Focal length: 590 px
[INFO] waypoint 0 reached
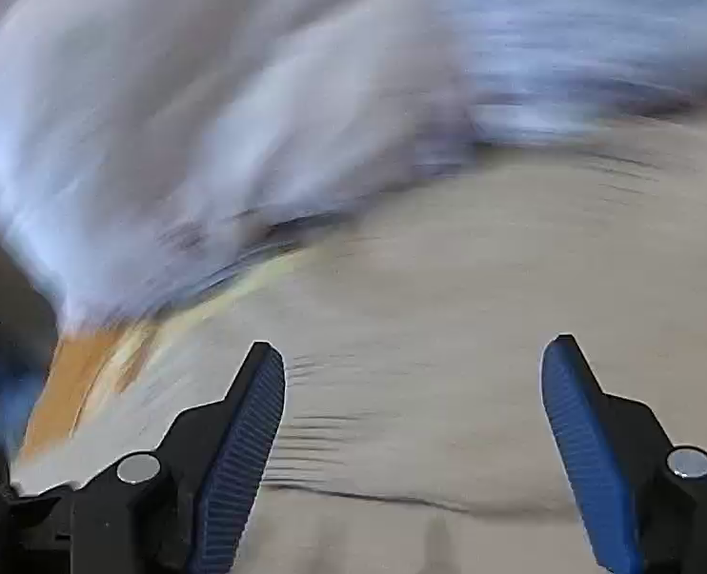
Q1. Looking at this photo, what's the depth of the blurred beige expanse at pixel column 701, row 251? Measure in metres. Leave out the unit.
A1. 0.186

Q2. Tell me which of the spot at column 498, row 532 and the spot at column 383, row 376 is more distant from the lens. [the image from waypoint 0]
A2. spot at column 383, row 376

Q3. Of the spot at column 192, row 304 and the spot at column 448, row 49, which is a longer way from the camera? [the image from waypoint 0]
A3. spot at column 192, row 304

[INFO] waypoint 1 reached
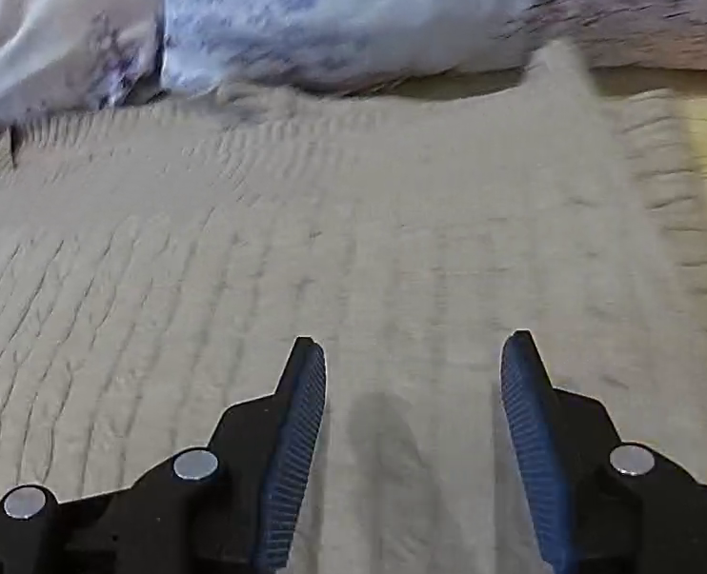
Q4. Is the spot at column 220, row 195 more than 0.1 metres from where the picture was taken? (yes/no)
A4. Yes

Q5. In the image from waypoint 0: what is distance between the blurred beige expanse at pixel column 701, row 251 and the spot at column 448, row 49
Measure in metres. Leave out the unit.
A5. 0.170

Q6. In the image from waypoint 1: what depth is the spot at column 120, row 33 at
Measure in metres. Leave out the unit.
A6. 0.281

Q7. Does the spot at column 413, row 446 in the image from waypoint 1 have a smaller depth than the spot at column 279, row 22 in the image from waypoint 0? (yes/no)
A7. Yes

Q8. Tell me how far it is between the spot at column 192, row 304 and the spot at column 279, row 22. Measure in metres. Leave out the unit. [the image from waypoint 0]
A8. 0.257

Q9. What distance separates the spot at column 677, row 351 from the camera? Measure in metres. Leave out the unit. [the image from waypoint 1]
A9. 0.130

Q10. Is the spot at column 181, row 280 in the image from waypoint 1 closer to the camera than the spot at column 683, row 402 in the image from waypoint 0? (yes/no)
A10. No

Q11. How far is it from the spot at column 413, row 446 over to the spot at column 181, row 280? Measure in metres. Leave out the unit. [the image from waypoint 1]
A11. 0.098

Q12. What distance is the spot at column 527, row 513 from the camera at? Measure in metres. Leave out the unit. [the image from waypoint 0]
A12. 0.186

